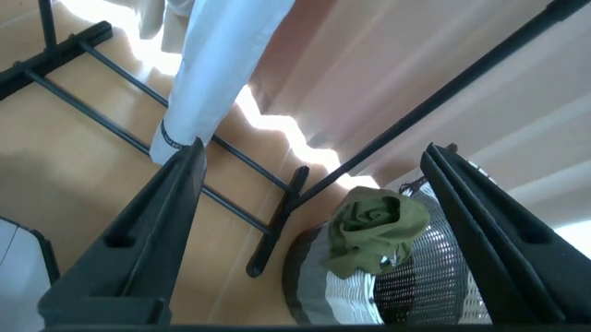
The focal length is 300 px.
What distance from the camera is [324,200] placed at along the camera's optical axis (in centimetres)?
102.2

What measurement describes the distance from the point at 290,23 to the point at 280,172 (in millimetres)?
434

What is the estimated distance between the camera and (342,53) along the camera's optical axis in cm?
86.5

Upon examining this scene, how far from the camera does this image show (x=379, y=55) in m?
0.84

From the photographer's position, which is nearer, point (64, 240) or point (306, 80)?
point (64, 240)

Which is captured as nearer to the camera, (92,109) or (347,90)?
(92,109)

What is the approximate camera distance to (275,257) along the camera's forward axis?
83.5cm

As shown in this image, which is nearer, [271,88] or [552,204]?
[552,204]

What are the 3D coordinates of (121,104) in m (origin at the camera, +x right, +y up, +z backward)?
(-0.447, 0.160, -0.771)

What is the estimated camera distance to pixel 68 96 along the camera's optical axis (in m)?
0.71

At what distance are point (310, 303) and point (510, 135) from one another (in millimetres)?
639

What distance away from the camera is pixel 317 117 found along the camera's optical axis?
109.2cm

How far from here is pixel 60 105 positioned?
0.70 m

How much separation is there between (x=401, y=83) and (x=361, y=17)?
24.7 cm

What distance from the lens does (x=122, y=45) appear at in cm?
83.5

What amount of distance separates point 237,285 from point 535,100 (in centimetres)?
83.9

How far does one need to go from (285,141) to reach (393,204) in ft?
2.01

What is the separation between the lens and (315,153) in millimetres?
1069

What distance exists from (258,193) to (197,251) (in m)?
0.24

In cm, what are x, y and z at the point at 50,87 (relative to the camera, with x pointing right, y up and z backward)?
(-57.4, 18.7, -69.7)

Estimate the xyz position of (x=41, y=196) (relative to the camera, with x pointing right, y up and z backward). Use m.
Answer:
(-0.527, -0.064, -0.618)
